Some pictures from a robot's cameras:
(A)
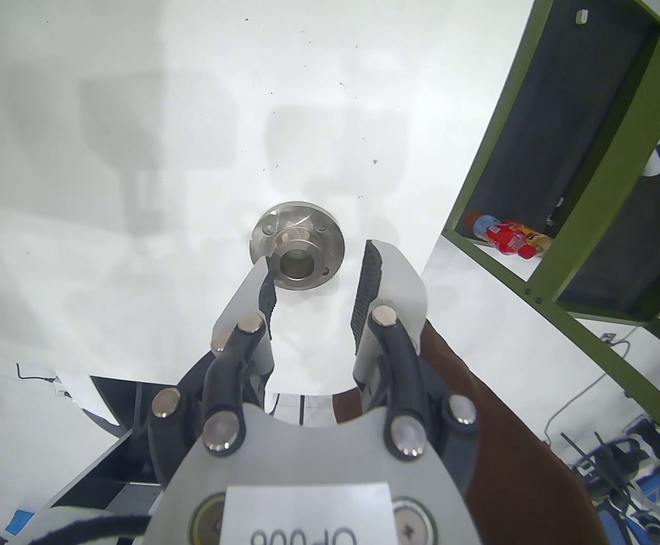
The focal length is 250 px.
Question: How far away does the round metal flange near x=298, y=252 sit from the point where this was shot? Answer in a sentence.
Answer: In camera coordinates, the round metal flange near x=298, y=252 has a depth of 138 millimeters.

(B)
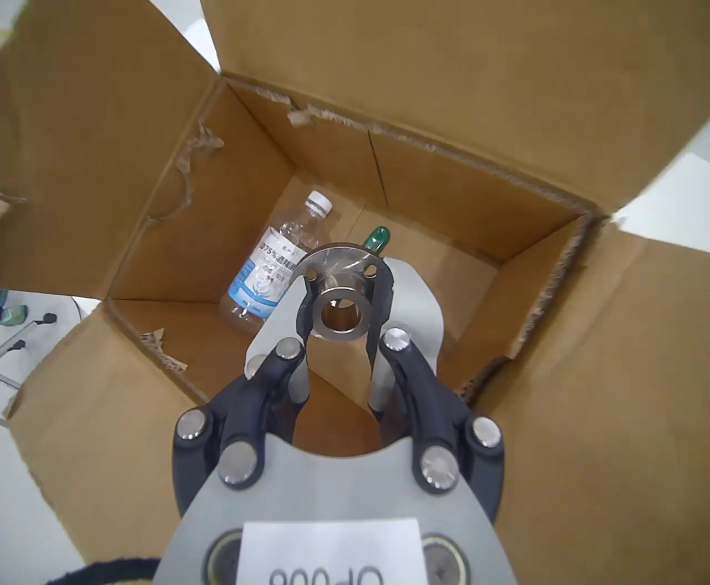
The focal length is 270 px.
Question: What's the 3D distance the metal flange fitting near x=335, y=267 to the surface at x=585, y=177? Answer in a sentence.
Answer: Between the metal flange fitting near x=335, y=267 and the surface at x=585, y=177, the distance is 132 millimeters.

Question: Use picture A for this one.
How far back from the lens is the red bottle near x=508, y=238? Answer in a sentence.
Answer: The range from the camera to the red bottle near x=508, y=238 is 545 millimeters.

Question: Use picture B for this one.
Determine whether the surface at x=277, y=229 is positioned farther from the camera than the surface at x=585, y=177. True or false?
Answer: True.

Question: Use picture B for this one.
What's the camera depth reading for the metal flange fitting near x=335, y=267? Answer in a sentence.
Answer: The range from the camera to the metal flange fitting near x=335, y=267 is 128 millimeters.

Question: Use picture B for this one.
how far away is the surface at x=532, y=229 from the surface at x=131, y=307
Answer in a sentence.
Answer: The vector from the surface at x=131, y=307 to the surface at x=532, y=229 has a length of 338 millimeters.

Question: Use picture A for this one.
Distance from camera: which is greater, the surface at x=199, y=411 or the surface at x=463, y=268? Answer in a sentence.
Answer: Ranking the surface at x=199, y=411 and the surface at x=463, y=268 by depth, the farther comes out as the surface at x=463, y=268.

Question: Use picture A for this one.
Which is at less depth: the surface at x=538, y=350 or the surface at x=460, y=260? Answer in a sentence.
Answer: Between the surface at x=538, y=350 and the surface at x=460, y=260, the one that comes first in depth is the surface at x=460, y=260.

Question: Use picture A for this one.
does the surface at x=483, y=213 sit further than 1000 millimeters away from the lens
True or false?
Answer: False.

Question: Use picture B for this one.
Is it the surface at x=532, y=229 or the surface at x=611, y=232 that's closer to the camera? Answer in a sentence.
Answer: Measured from the camera, the closer of the surface at x=532, y=229 and the surface at x=611, y=232 is the surface at x=611, y=232.

